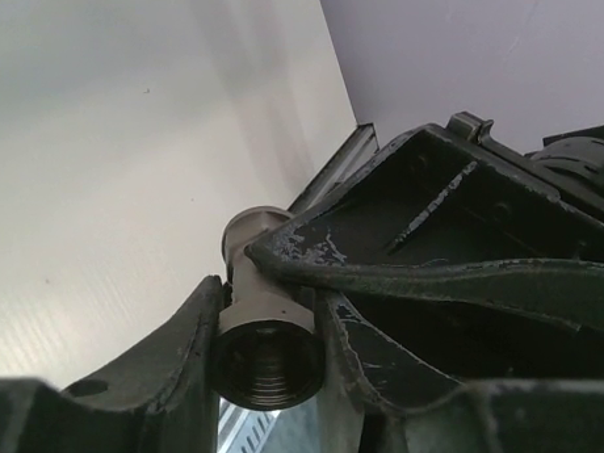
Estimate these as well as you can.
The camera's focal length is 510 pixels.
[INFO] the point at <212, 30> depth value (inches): 19.3
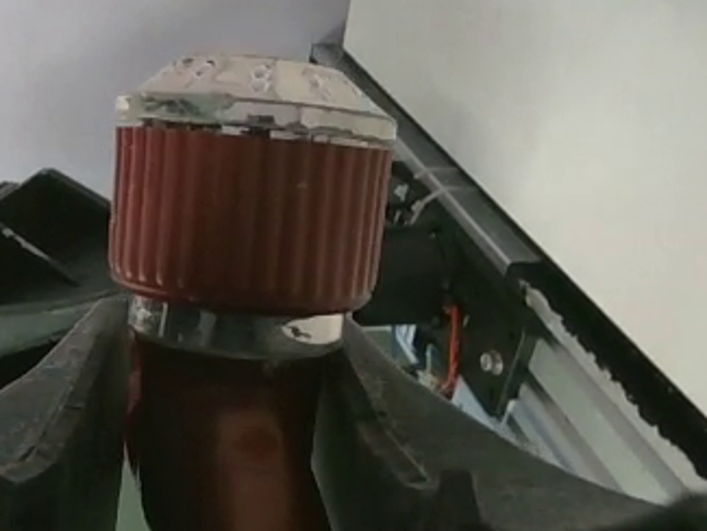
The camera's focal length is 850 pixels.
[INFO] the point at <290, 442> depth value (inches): 4.8
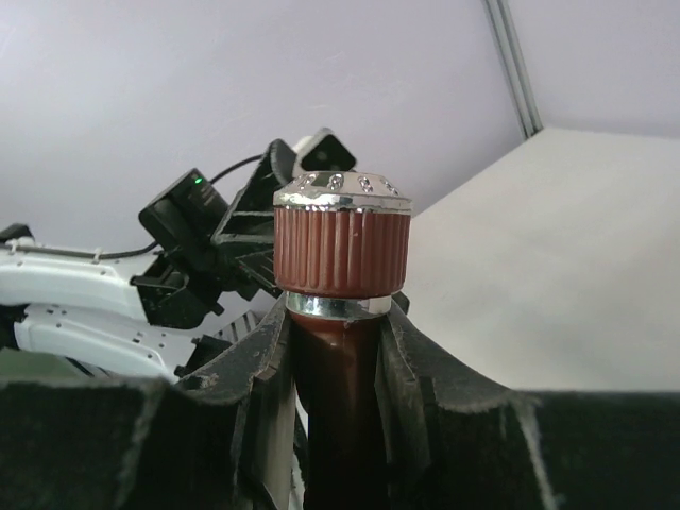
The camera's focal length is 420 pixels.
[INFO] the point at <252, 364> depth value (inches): 3.4
